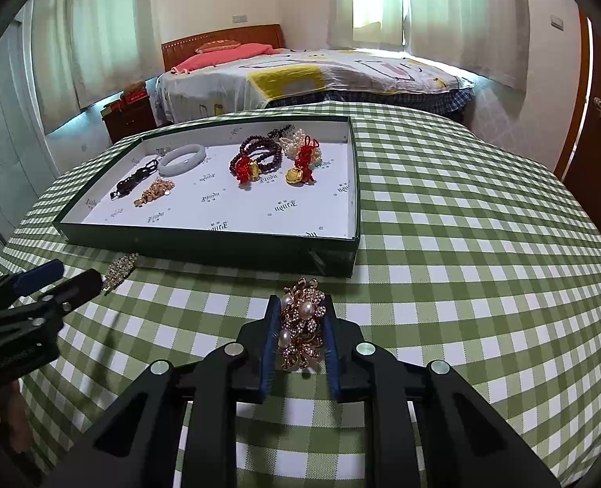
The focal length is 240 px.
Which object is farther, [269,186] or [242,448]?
[269,186]

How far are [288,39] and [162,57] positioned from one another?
1.390 m

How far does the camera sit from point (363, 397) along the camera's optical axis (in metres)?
0.064

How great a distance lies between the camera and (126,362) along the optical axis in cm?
11.3

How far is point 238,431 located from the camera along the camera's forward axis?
9.1 cm

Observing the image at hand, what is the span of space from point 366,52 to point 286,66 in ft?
4.615

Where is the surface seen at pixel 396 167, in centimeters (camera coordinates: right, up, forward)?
(10.6, 8.4, 24.5)

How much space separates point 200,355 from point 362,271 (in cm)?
11.3

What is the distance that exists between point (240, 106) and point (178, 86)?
897 mm

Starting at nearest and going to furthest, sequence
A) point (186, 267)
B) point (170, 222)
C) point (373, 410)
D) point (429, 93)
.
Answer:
point (373, 410) < point (186, 267) < point (170, 222) < point (429, 93)

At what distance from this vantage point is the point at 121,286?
0.506 feet

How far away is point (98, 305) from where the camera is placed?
0.463 feet

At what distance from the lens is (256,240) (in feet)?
0.440

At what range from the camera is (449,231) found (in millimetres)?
175

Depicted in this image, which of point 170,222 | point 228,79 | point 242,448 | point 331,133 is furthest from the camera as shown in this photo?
point 228,79

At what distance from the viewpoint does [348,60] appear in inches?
31.63

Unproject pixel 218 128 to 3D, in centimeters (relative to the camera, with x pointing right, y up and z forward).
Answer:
(-11.2, 15.8, 29.5)

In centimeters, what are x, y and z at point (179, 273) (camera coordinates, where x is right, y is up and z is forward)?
(-8.8, -2.1, 16.2)

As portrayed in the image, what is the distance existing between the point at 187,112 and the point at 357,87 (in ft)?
2.786

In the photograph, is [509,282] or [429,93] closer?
[509,282]

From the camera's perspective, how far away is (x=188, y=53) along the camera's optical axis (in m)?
1.636

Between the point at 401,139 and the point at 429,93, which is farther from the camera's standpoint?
the point at 429,93

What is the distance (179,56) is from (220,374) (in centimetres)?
267.0
